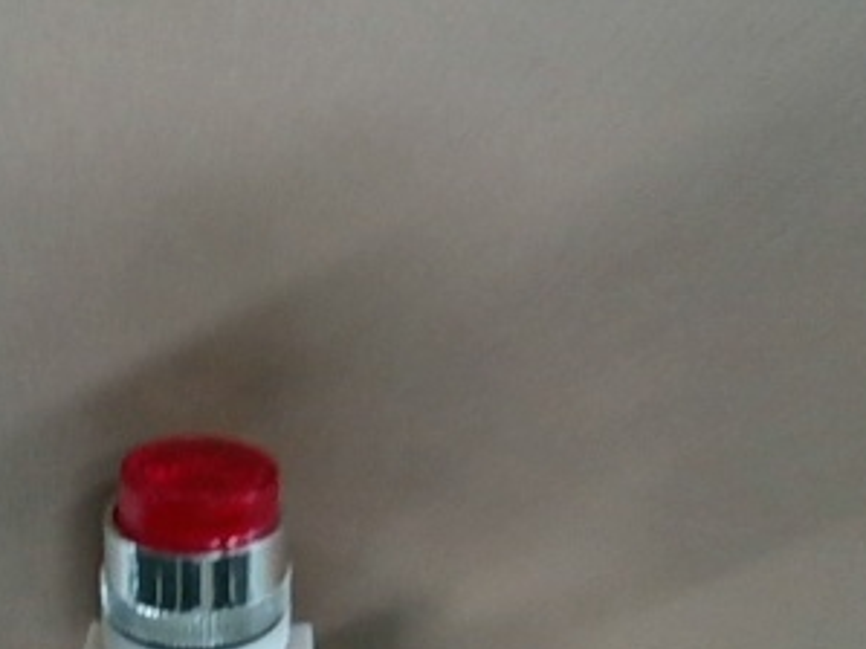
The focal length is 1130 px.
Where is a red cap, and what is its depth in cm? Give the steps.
Position in the image: (192, 491)
Edge pixels: (120, 495), (276, 495)
Apparent size = 276 - 120 = 156 px
Actual size ≈ 2.2 cm
Distance = focal length × actual size / apparent size = 1130 × 2.2 / 156 = 15.9 cm
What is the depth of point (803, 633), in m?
0.182
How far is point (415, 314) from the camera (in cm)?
16.8
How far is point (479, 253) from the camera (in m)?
0.166
